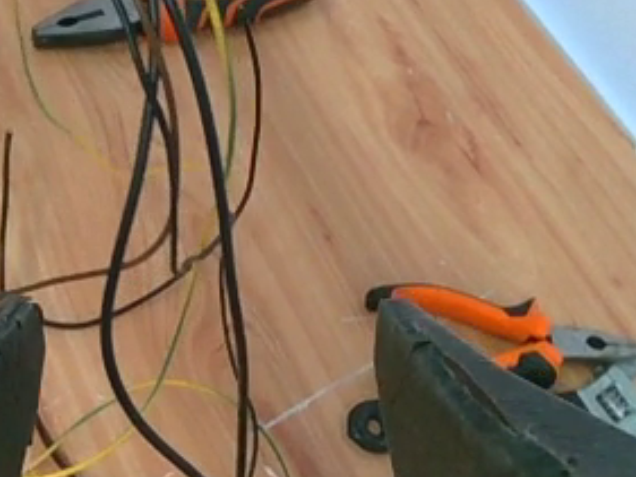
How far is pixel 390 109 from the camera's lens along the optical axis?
1.775 feet

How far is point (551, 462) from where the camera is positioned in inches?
3.32

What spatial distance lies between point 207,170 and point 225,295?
0.074m

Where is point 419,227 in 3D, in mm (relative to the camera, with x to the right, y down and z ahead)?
(55, -7, 495)

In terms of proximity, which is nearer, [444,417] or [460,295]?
[444,417]

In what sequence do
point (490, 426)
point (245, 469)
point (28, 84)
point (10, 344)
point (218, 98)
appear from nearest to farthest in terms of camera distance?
1. point (490, 426)
2. point (10, 344)
3. point (245, 469)
4. point (28, 84)
5. point (218, 98)

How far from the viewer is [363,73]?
54.9 centimetres

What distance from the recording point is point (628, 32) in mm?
628

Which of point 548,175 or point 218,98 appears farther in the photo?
point 548,175

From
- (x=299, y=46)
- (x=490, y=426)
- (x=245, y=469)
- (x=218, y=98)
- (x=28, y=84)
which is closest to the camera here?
(x=490, y=426)

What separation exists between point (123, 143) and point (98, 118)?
19mm

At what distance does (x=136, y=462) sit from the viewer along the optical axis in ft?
1.180

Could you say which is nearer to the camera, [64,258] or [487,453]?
[487,453]

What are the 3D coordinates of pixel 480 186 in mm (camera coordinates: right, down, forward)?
(94, -31, 532)

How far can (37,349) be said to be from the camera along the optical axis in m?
0.146

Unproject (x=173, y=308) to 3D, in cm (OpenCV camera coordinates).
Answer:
(-6.7, 3.2, 40.5)

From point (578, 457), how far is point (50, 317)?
32.6 centimetres

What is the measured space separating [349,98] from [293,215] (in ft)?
0.342

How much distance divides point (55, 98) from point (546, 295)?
28.7 cm

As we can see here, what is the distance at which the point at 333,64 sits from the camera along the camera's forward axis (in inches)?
21.43

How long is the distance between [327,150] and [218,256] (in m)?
0.106

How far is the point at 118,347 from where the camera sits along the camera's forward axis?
38.4 cm

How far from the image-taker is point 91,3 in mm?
473
